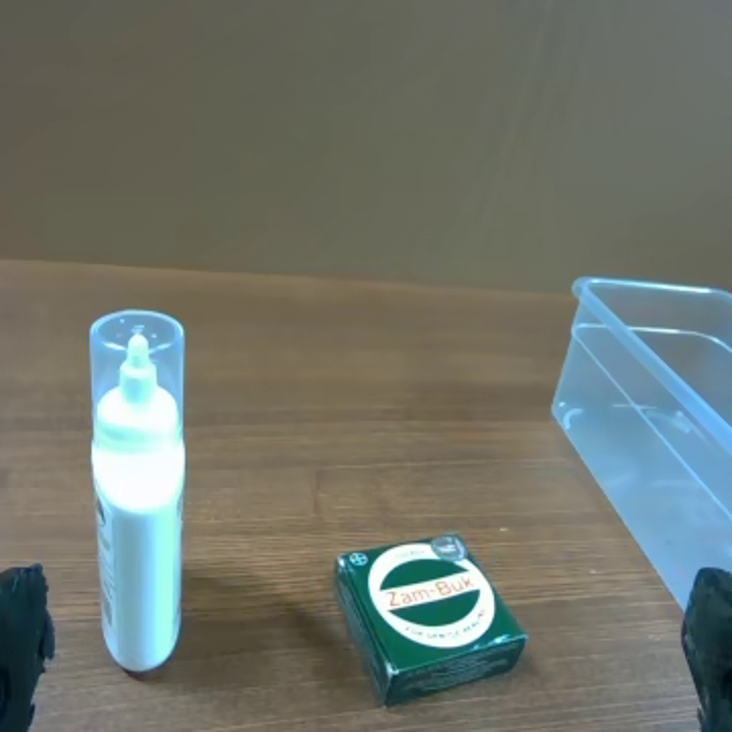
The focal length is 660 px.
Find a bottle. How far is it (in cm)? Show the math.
Position in the image: (137, 499)
Edges: (94, 492), (183, 491)
Size in the image = sqrt((183 - 94)^2 + (492 - 491)^2) = 89 px
Actual size: about 2.9 cm
Depth = focal length * actual size / size in the image = 660 * 2.9 / 89 = 21.5 cm
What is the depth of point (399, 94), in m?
0.56
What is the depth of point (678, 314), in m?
0.46
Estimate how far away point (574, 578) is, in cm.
34.1
